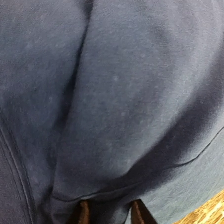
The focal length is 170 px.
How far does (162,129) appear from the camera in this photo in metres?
0.096

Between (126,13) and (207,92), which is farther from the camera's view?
(207,92)

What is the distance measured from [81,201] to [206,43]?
0.393ft

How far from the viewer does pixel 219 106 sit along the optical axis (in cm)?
10.4

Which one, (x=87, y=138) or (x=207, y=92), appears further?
(x=207, y=92)

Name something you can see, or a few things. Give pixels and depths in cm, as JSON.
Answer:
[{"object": "navy cloth", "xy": [115, 104], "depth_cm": 7.9}]

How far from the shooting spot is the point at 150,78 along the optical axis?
0.266ft

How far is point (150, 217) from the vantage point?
68 millimetres

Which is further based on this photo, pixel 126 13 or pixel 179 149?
pixel 179 149

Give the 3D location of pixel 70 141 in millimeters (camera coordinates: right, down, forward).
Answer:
(-19, 13, 77)

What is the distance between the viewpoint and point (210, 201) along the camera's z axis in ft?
0.526

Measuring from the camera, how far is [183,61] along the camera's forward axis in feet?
0.283

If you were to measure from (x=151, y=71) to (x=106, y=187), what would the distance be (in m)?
0.067

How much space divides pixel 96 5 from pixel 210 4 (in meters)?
0.080

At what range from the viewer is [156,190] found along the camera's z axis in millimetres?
101

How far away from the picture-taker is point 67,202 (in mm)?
81

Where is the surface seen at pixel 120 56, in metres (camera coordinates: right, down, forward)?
(0.004, -0.025, 0.073)
